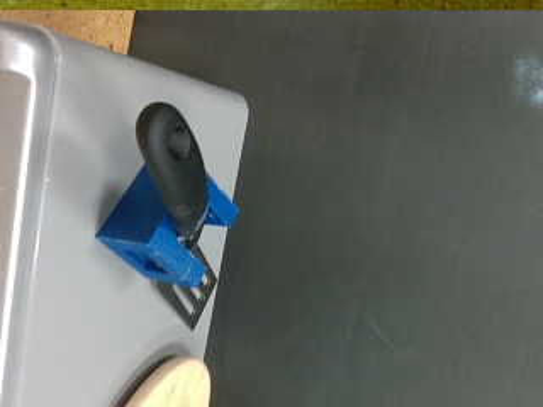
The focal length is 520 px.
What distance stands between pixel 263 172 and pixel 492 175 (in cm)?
21.9

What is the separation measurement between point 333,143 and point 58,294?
0.323m

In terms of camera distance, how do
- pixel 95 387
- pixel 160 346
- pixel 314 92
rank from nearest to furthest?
pixel 95 387 < pixel 160 346 < pixel 314 92

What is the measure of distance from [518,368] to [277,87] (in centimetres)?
34.0

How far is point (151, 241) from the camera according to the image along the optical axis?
0.771 feet

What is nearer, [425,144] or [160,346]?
[160,346]

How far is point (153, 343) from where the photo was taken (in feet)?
1.075

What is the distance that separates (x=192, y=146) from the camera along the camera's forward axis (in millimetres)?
204

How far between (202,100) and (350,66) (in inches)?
8.85

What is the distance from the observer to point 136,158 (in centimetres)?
27.2

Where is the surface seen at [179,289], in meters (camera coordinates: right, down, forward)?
(-0.066, 0.058, 0.340)

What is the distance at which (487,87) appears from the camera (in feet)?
1.487

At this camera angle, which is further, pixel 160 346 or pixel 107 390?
pixel 160 346

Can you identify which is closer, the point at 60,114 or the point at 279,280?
the point at 60,114

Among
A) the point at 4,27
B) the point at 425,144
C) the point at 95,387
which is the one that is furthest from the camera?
the point at 425,144

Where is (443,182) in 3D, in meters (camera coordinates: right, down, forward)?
(0.147, -0.017, 0.467)

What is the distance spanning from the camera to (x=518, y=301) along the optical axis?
1.448 ft

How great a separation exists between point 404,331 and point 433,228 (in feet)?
0.323

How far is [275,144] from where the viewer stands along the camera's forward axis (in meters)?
0.531

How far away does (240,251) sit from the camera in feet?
1.795

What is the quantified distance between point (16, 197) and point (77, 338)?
84 mm

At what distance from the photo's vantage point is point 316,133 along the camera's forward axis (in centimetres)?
51.4

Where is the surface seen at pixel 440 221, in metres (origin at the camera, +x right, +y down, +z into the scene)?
(0.144, 0.018, 0.468)
